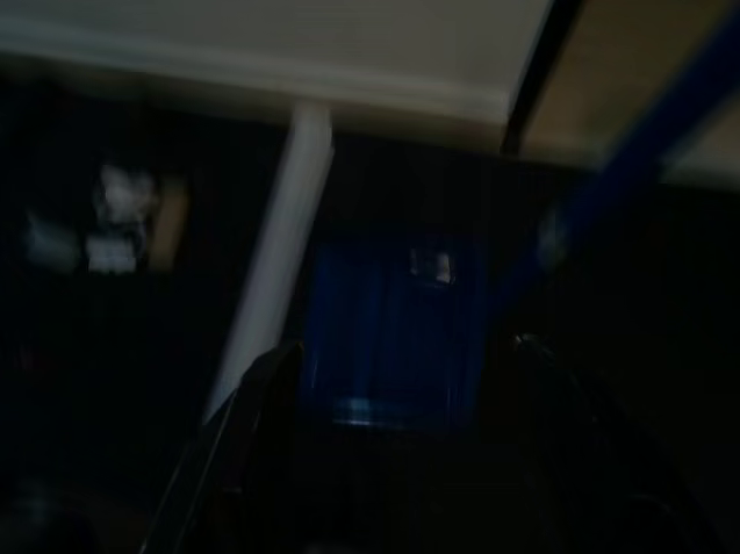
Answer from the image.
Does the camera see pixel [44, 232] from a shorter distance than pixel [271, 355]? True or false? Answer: false
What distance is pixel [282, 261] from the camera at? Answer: 70.8 cm
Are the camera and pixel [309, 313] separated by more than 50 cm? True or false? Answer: true
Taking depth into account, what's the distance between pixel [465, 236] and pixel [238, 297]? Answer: 34.8 cm
